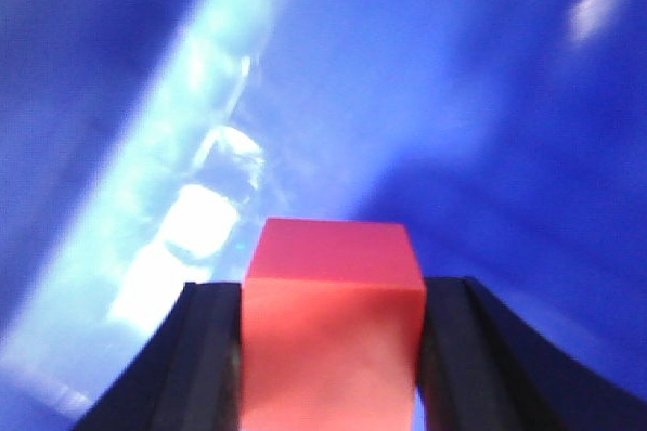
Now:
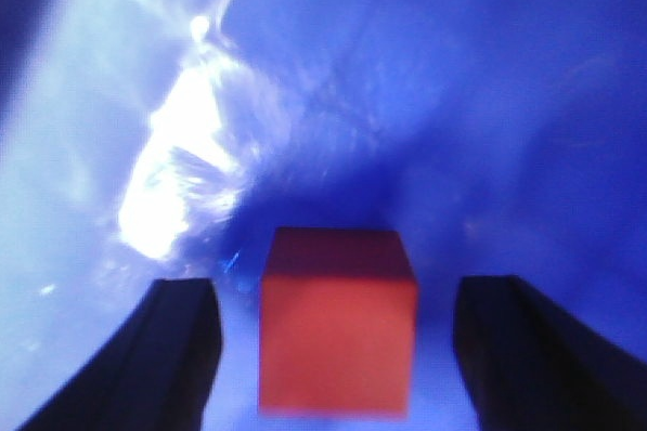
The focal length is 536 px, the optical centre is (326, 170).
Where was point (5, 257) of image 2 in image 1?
[107, 208]
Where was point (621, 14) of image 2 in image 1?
[464, 59]
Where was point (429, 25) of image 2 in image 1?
[358, 67]
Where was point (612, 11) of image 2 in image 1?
[459, 58]
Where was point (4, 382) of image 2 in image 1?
[96, 295]
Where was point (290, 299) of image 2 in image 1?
moved
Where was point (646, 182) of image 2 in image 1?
[491, 154]
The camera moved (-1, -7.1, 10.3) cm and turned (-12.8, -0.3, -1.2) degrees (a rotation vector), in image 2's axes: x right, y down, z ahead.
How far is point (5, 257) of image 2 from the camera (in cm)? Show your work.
In image 1: (107, 208)
Lens distortion: small
Without the rotation = (107, 208) rotated by (12.8, 0.3, 1.2) degrees = (109, 83)
Parallax in y = 83 − 257 = -174 px
Pixels from centre = 83 − 170 = -87 px
Depth = (focal length × move down − pixels from centre × move ahead) ÷ parallax = (536 × (-7.1) − (-87) × 10.3) ÷ (-174) = (-3805.6 − (-896.1)) ÷ (-174) = -2909.5 ÷ (-174) = 16.7 cm
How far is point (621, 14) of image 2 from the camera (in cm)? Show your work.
In image 1: (464, 59)
Lens distortion: small
Without the rotation = (464, 59) rotated by (12.8, 0.3, 1.2) degrees = (481, -71)
Parallax in x = 481 − 621 = -140 px
Pixels from centre = 481 − 326 = 155 px
Depth = (focal length × move right − pixels from centre × move ahead) ÷ parallax = (536 × (-1) − 155 × 10.3) ÷ (-140) = (-536 − 1596.5) ÷ (-140) = -2132.5 ÷ (-140) = 15.2 cm
